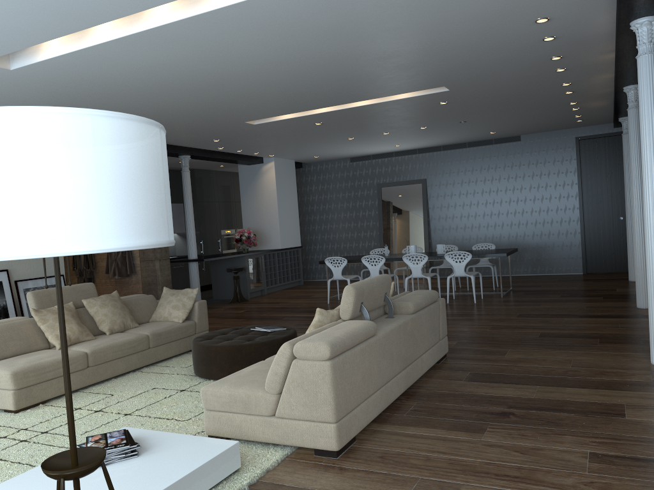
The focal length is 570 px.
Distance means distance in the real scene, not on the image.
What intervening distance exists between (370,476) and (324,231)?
37.1 ft

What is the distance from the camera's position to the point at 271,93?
672 cm

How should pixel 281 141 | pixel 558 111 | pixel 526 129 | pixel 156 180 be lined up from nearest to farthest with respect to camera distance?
pixel 156 180
pixel 558 111
pixel 281 141
pixel 526 129

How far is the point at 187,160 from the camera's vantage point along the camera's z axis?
1071 centimetres

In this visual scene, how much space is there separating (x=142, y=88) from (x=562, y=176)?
889 centimetres

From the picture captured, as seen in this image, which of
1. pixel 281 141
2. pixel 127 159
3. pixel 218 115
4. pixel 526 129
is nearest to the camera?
pixel 127 159

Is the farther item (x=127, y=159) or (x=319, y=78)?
(x=319, y=78)

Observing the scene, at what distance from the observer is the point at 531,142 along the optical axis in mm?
11956

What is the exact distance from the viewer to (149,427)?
13.5ft

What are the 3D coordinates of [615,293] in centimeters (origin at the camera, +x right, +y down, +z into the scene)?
(448, 76, 877)

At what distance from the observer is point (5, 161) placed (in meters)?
1.36

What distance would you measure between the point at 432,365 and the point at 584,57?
148 inches

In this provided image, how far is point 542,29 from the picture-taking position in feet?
16.6

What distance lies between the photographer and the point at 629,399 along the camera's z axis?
13.2 ft

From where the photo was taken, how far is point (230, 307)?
10.4m

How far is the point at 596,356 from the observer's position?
5215 mm

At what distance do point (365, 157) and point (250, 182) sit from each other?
291 cm

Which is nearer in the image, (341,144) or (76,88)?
(76,88)

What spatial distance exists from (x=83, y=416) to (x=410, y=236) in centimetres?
961

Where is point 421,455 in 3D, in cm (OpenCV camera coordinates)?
(55, 123, 331)

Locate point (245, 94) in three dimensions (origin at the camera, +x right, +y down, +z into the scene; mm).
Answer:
(-962, -1776, 6690)

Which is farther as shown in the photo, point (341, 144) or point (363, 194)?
point (363, 194)

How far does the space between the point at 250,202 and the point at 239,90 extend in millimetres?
6638
